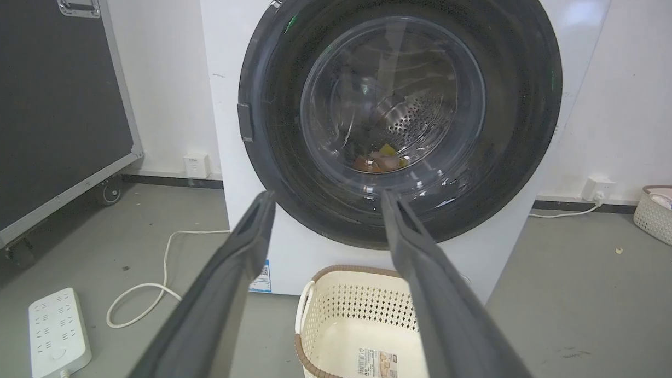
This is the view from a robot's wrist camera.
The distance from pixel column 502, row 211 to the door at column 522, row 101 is 22.4 cm.
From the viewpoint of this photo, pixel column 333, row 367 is 55.4 cm away.
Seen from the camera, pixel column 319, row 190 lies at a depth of 50.5 cm.
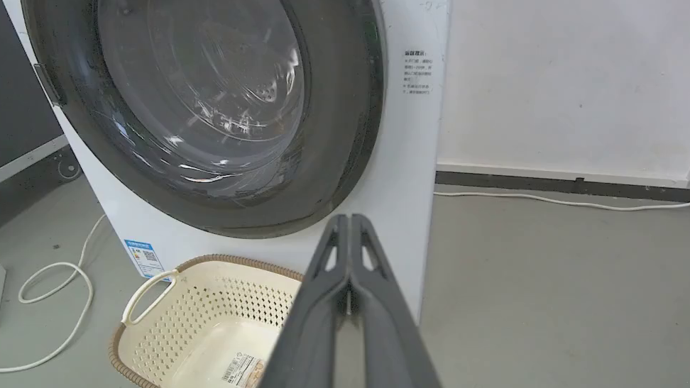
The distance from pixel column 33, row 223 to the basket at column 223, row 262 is 86.8 cm.
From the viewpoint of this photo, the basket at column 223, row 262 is 62.4 cm away.
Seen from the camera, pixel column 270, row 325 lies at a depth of 65.5 cm.
